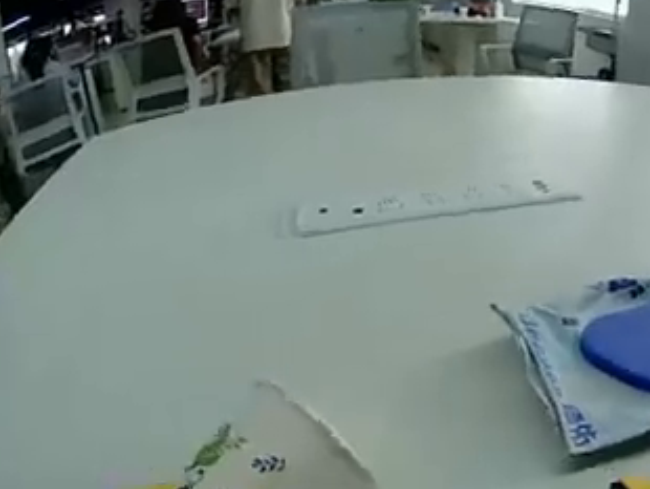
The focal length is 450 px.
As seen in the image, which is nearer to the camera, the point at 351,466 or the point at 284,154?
the point at 351,466

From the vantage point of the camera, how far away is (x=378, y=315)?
294 millimetres

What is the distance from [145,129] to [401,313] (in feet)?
2.506

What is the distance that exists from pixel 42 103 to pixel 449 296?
2.919 metres

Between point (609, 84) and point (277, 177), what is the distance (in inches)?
35.68

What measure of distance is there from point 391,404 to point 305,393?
51 millimetres

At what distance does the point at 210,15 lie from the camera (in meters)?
2.986

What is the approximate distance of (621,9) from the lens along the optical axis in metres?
2.306

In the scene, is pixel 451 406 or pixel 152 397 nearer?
pixel 451 406

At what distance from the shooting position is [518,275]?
310mm

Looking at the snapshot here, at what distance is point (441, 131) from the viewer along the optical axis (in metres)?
0.599

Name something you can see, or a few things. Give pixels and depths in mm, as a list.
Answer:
- paper cup [265, 479]: 141 mm
- white table [135, 301]: 346 mm

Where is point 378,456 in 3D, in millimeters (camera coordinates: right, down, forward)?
(25, 106, 204)

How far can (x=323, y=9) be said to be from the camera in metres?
1.454

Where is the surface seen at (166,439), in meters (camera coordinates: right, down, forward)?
(-0.096, 0.108, 0.228)

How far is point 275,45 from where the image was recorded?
2.436m

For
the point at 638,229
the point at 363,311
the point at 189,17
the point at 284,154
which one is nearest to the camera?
the point at 363,311

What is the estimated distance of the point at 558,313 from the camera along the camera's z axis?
25.1cm
